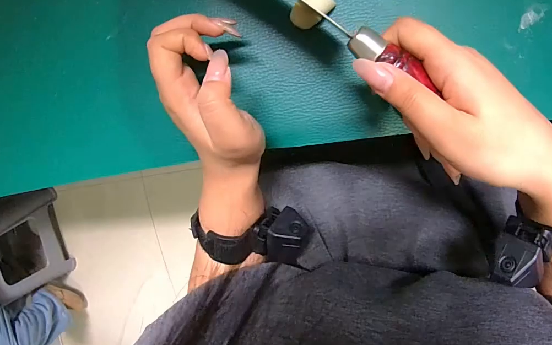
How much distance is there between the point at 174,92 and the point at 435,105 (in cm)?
15.5

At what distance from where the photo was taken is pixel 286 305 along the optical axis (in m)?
0.218

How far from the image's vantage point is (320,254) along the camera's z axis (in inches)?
12.77

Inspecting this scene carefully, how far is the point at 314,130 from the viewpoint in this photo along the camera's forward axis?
0.279m

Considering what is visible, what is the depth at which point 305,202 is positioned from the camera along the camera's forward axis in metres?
0.368

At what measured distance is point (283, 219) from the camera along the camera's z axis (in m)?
0.289

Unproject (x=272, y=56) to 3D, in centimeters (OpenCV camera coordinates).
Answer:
(-0.4, -9.6, 27.2)

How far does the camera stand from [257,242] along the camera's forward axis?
30.7cm

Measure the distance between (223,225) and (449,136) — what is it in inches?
7.66

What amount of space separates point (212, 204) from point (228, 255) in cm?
5.4

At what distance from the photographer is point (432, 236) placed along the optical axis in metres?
0.299

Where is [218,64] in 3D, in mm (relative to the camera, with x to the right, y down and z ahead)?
(-35, -65, 196)

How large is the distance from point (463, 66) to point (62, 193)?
1.621 meters

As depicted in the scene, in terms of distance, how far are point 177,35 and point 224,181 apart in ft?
0.376

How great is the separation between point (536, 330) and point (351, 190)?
8.60 inches

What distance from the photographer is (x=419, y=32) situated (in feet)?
0.535

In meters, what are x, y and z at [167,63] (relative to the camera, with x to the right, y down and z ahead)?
(-0.069, -0.068, 0.199)

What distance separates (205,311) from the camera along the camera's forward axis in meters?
0.242
